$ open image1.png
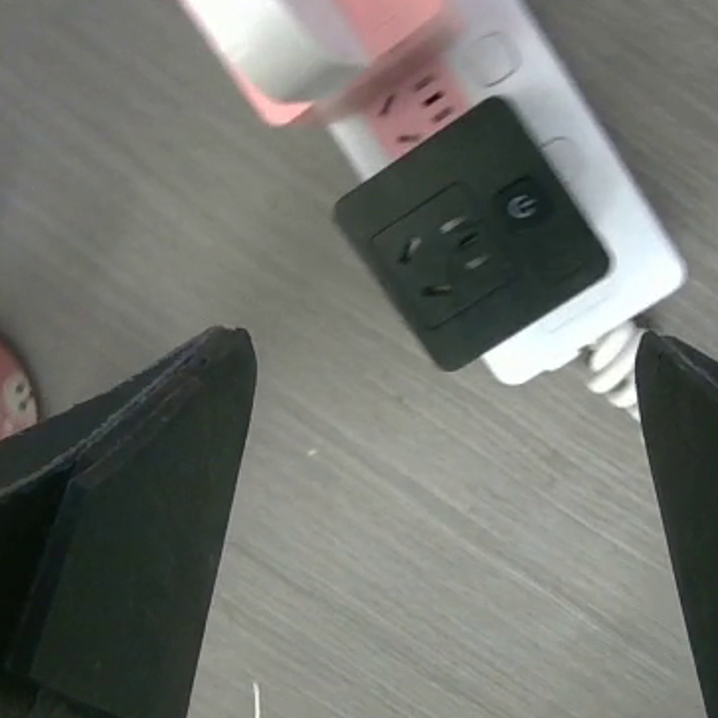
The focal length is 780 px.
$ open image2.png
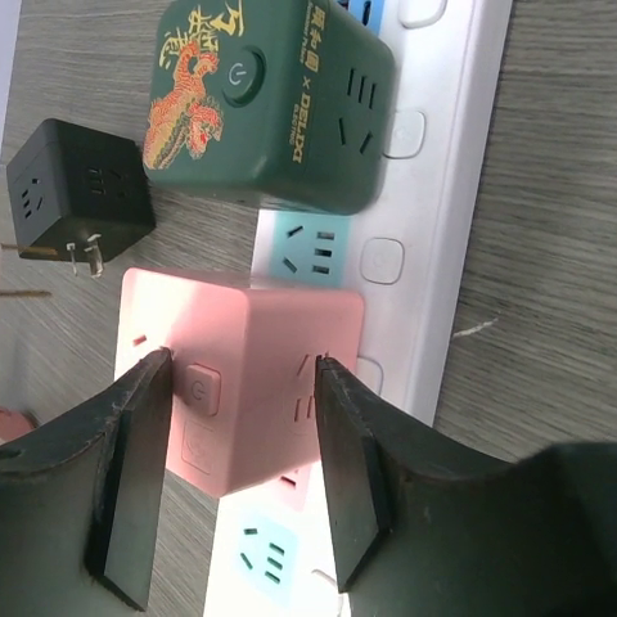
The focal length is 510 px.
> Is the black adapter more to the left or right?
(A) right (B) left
B
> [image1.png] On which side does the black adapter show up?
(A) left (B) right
B
